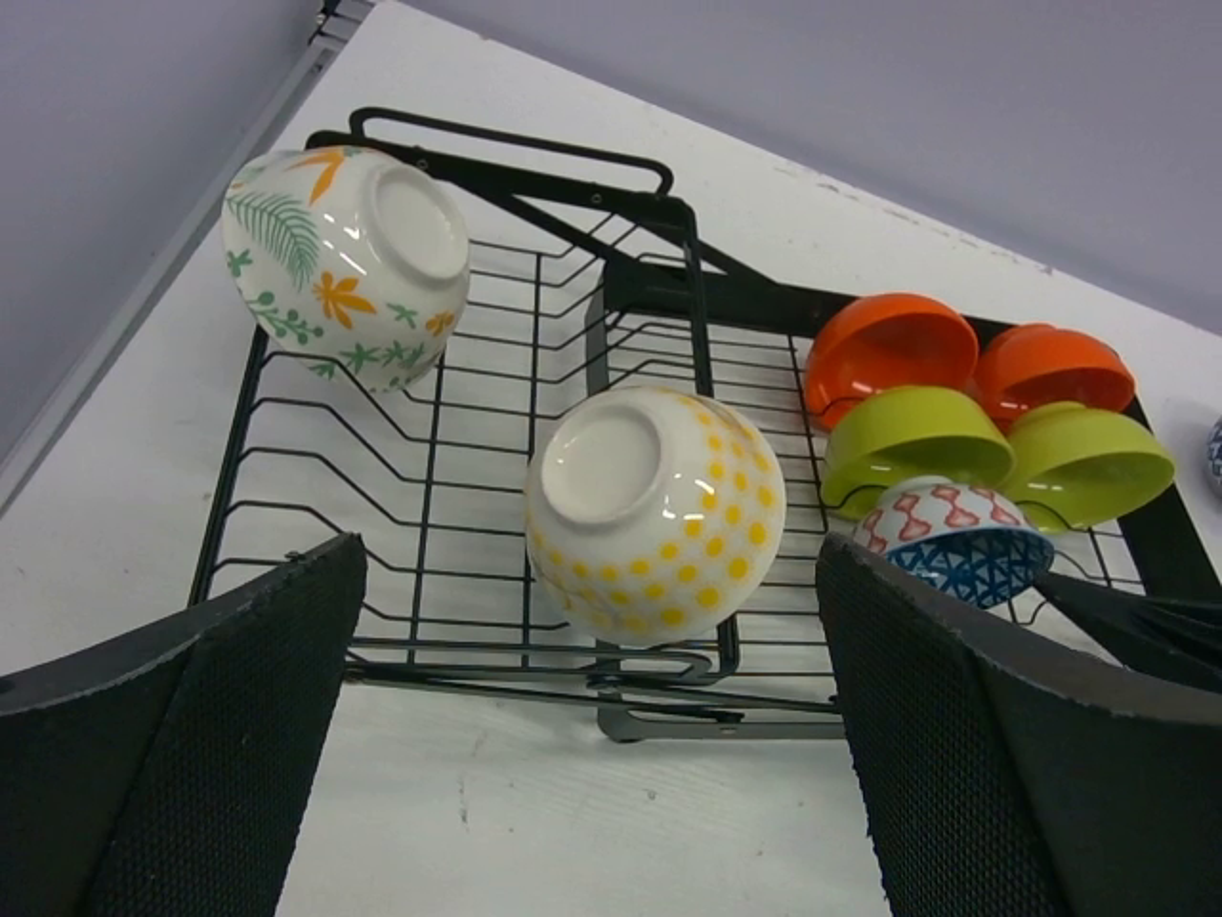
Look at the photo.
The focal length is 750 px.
the yellow-dotted bowl at [655, 486] breadth: 9.7 cm
nearer to lens (the yellow-dotted bowl at [655, 486] / the rack at [600, 291]): The yellow-dotted bowl
farther from lens, the leaf-patterned bowl at [346, 243] or the yellow bowl at [909, 430]: The yellow bowl
width across the leaf-patterned bowl at [346, 243]: 9.0 cm
